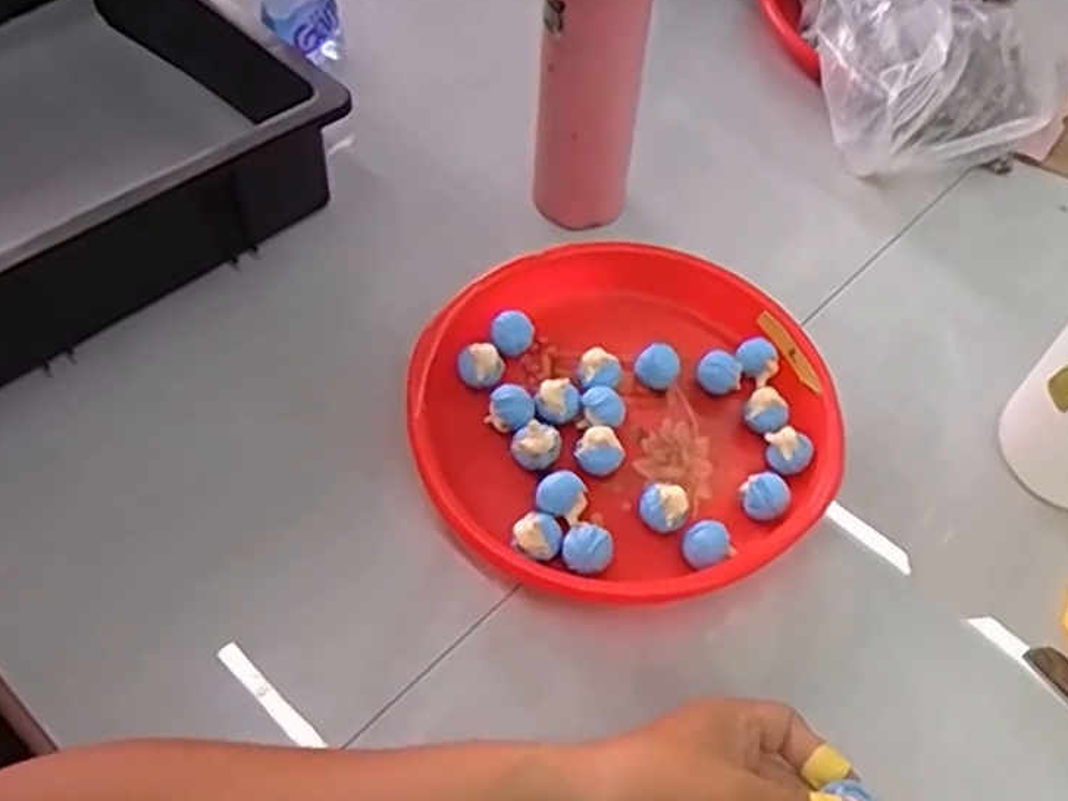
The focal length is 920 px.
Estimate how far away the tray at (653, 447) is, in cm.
56.1
